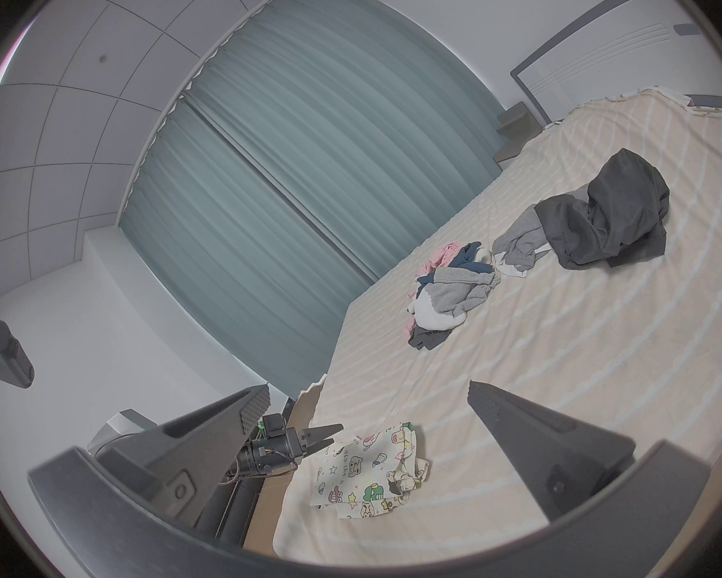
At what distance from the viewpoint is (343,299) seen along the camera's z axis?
1.727 m

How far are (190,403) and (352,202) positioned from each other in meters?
2.077

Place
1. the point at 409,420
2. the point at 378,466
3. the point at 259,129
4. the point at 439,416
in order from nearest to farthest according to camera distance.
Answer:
the point at 378,466 < the point at 439,416 < the point at 409,420 < the point at 259,129

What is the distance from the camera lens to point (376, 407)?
565mm

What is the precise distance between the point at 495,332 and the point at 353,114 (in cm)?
157.4

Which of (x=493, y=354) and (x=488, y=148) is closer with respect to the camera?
(x=493, y=354)

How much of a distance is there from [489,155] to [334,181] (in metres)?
1.186

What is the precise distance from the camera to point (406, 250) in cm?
155.4

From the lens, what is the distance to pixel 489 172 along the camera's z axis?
1308 millimetres

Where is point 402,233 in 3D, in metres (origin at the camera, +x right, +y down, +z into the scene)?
(0.303, -0.406, 1.506)

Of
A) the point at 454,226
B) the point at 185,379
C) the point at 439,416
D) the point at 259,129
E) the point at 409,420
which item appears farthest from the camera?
the point at 185,379

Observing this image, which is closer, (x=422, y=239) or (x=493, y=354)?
(x=493, y=354)

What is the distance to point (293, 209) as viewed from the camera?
147.3cm

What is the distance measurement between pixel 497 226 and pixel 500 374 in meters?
0.616

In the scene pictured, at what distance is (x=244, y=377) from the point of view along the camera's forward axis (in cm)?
189.7

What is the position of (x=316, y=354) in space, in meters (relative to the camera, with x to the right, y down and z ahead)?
(-0.428, 0.622, 1.958)

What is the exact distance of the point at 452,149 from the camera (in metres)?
1.268

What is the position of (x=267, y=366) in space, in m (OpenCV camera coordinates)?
(-0.965, 0.807, 2.023)

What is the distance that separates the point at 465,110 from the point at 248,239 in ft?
6.449

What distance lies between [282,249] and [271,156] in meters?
0.706

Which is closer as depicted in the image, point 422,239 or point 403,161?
point 403,161

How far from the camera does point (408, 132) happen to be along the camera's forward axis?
124.1 cm

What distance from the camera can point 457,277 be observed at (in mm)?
573
